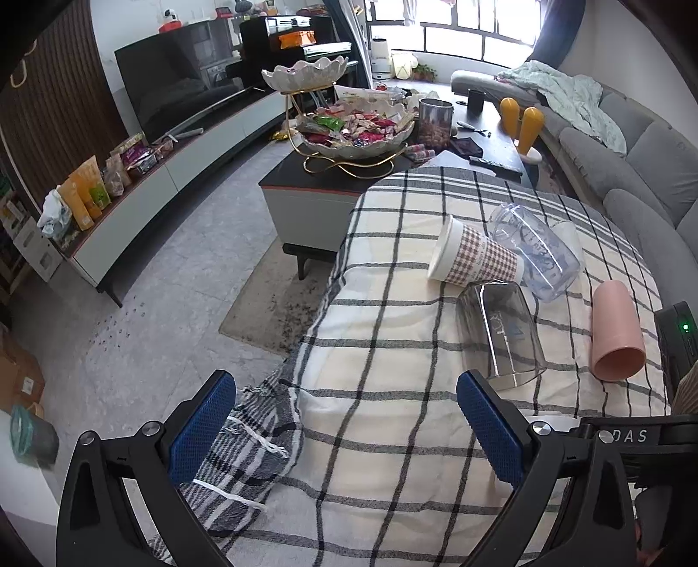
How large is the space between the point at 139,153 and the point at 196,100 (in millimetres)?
649

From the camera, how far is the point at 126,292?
3.347ft

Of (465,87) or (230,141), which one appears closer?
(230,141)

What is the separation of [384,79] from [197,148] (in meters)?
3.608

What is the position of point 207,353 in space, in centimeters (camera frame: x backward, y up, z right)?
(-80.4, -19.1, -46.7)

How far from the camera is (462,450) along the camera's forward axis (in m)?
0.185

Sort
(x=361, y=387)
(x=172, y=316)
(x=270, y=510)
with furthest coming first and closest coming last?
(x=172, y=316) > (x=361, y=387) > (x=270, y=510)

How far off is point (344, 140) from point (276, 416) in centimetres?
54.1

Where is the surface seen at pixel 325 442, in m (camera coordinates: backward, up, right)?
(-0.203, -0.123, -0.017)

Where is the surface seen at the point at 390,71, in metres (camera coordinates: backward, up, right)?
(-3.124, 3.598, 0.717)

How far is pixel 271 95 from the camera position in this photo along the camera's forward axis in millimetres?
1513

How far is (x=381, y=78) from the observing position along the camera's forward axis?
10.610 feet

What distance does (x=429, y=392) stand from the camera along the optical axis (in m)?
0.219

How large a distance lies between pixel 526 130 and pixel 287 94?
42.74 inches

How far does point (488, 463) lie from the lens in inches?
6.83

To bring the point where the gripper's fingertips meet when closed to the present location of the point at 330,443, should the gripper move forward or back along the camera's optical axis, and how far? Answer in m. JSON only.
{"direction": "forward", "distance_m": 0.071}

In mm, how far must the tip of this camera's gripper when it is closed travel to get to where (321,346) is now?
127

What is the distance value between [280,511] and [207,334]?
2.770ft

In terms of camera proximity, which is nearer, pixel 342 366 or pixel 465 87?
pixel 342 366

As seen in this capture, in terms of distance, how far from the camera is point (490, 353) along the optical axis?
0.184 metres

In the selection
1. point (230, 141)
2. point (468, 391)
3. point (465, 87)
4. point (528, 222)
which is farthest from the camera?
point (465, 87)

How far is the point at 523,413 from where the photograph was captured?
193mm

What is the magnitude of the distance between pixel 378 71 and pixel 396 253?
15.061 ft

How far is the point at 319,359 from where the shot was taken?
0.811 feet

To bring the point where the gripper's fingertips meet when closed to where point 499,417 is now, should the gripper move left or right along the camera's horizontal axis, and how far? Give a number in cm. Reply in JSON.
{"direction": "right", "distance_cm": 5.1}

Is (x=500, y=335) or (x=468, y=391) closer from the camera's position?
(x=468, y=391)

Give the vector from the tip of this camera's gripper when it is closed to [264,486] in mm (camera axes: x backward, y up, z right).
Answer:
(-2, -86, -52)
